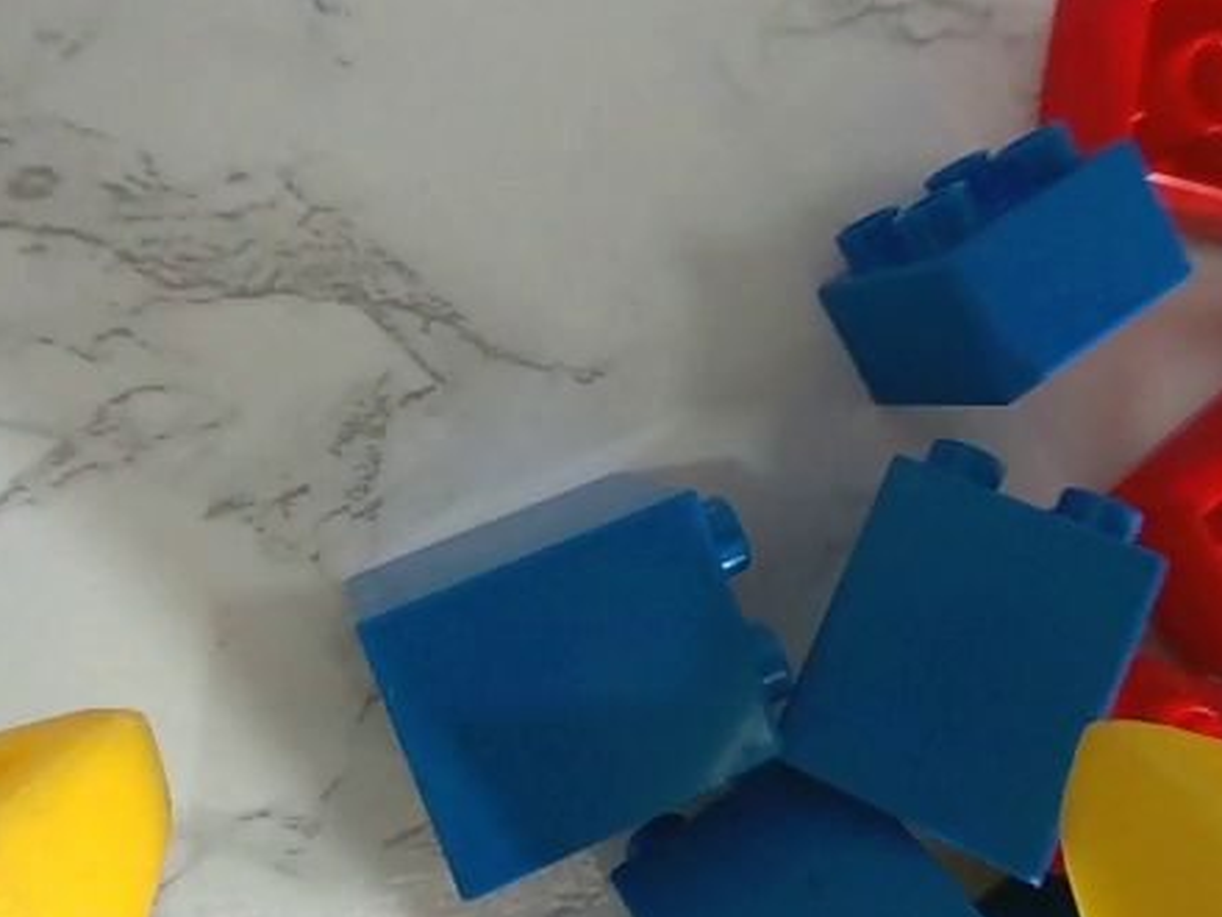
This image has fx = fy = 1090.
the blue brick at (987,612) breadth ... 0.031 meters
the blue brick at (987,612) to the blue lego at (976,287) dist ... 0.037 meters
